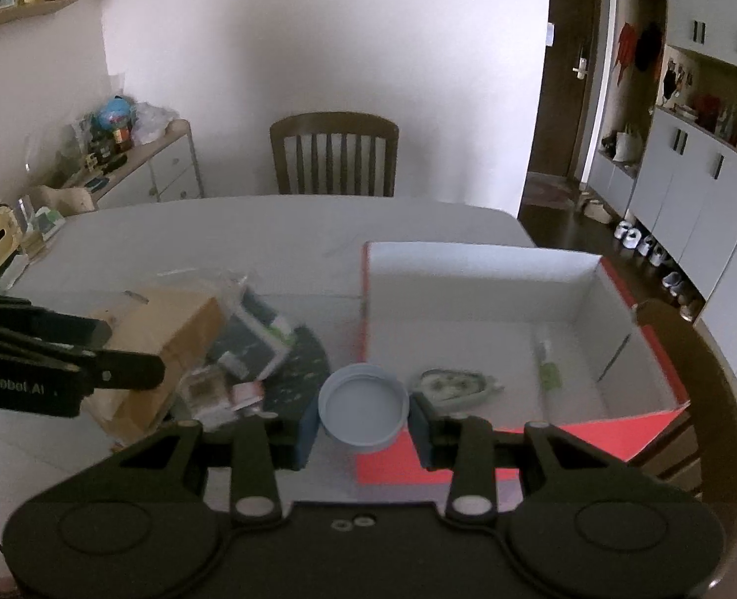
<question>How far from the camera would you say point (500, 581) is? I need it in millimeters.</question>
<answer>Around 37 millimeters.</answer>
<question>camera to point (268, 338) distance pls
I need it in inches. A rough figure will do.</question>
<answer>Around 14 inches.</answer>
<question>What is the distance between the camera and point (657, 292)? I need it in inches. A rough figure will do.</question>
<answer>Around 66 inches.</answer>
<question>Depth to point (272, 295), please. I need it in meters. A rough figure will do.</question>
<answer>Around 0.47 meters.</answer>
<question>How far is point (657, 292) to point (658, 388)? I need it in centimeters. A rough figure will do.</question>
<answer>Around 205 centimeters.</answer>
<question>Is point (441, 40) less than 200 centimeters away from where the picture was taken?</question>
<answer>Yes.</answer>
